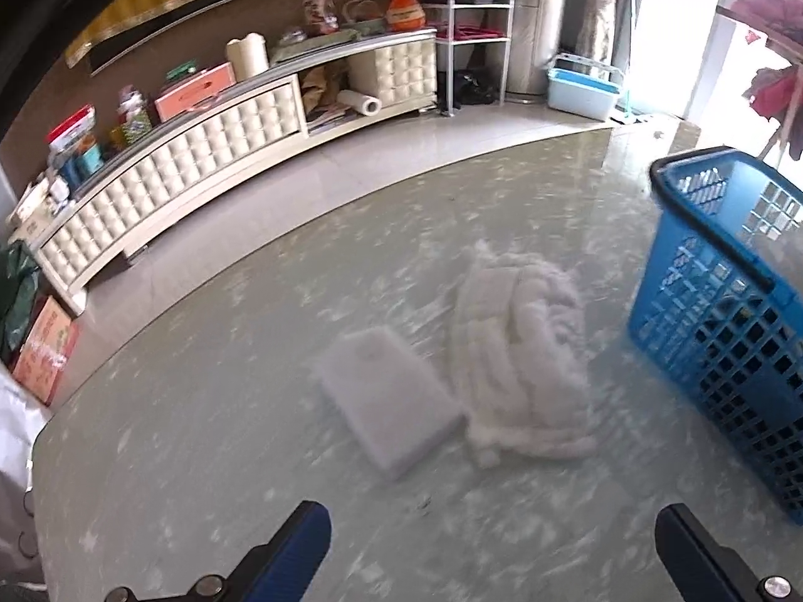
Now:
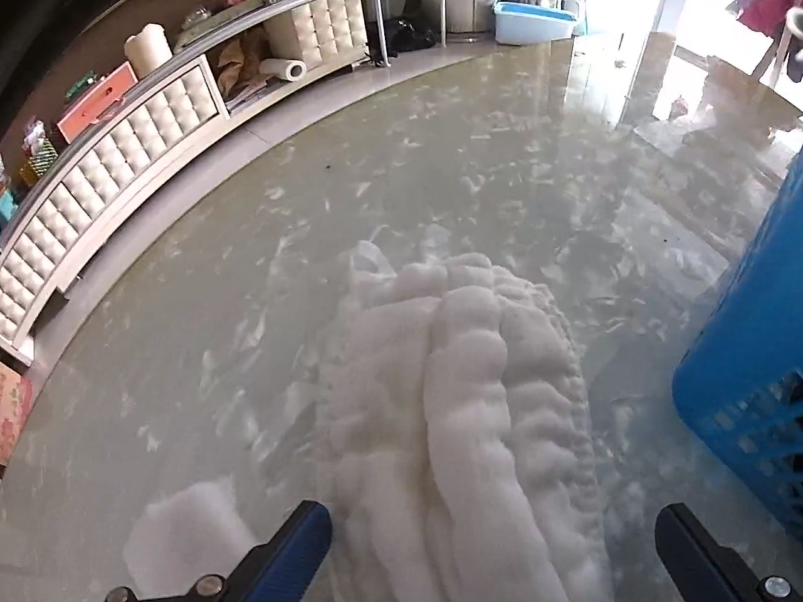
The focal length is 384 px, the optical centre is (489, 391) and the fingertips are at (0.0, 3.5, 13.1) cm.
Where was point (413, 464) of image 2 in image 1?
[505, 322]
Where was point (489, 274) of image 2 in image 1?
[542, 263]
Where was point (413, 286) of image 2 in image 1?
[507, 262]
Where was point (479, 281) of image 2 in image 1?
[539, 264]
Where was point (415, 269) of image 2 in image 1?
[508, 256]
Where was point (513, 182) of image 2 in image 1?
[554, 225]
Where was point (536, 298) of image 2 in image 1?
[563, 276]
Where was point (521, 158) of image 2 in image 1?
[561, 213]
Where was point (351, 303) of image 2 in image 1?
[476, 266]
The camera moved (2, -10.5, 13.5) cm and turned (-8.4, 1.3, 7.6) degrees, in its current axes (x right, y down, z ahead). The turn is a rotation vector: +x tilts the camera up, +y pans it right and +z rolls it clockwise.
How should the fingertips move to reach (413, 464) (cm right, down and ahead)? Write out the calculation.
In image 1: (505, 322)
Lens distortion: small
Without the rotation = (505, 322) rotated by (8.4, -1.3, -7.6) degrees = (483, 261)
Disparity in y = 261 - 464 = -203 px
Pixels from centre = 261 - 391 = -130 px
Depth = (focal length * move down - pixels from centre * move ahead) / disparity = (384 * (-10.5) - (-130) * 13.5) / (-203) = (-4032 - (-1755)) / (-203) = -2277 / (-203) = 11.2 cm
Right of the camera = (x - centre x) * depth / focal length = (413 - 489) * 11.2 / 384 = -2.2 cm
Down from the camera = (y - centre y) * depth / focal length = (464 - 391) * 11.2 / 384 = 2.1 cm
From the fingertips = (right, down, depth) - fingertips = (-2.2, 2.1, 11.2) - (0.0, 3.5, 13.1) = (-2.2, -1.4, -1.9) cm
Would the fingertips close on that exact spot? maybe
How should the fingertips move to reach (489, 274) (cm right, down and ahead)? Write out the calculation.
In image 1: (542, 263)
Lens distortion: too large to triangulate
Depth: about 14.2 cm
Right of the camera: about 0.0 cm
Down from the camera: about -4.5 cm
From the fingertips = (right, down, depth) - fingertips = (0.0, -4.5, 14.2) - (0.0, 3.5, 13.1) = (0.0, -8.0, 1.1) cm
Would the fingertips close on that exact spot? no
